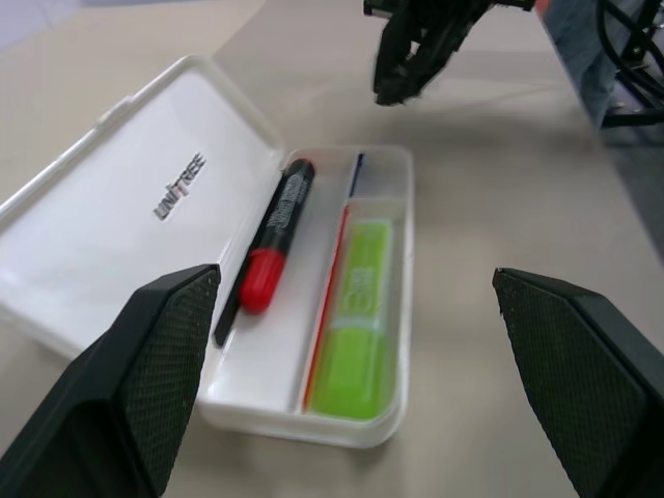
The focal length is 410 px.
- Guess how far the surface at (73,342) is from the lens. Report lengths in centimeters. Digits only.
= 14.1
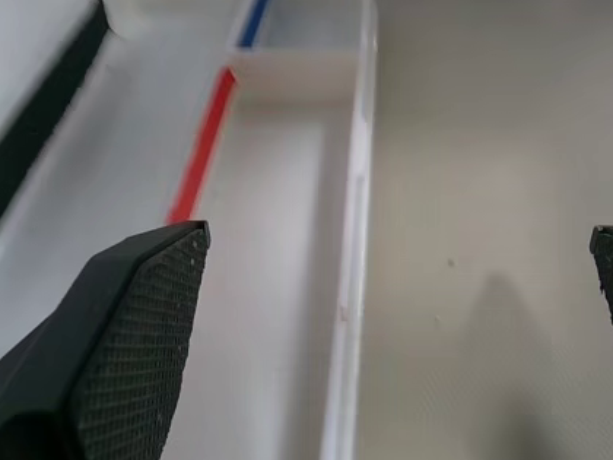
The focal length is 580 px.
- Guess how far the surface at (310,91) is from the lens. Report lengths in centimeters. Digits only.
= 15.5
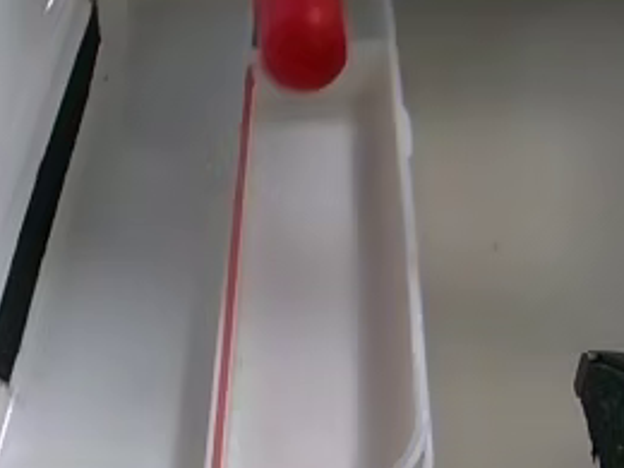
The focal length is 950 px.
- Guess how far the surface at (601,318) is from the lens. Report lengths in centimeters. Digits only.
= 20.5
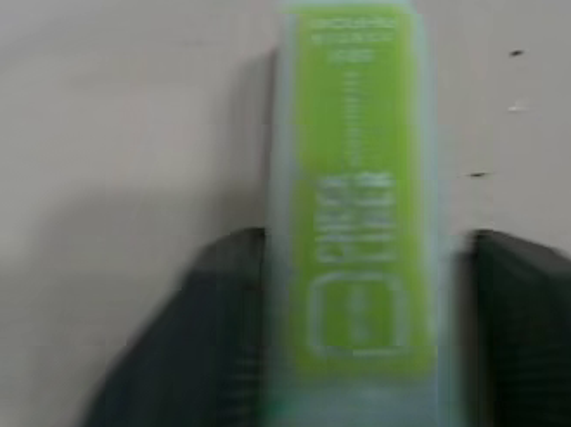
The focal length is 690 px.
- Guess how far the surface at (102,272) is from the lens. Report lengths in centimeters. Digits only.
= 10.7
